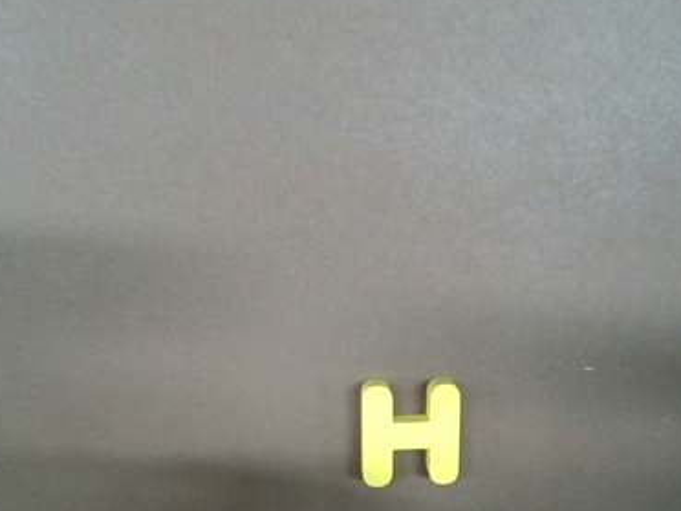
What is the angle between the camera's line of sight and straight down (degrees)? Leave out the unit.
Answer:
7
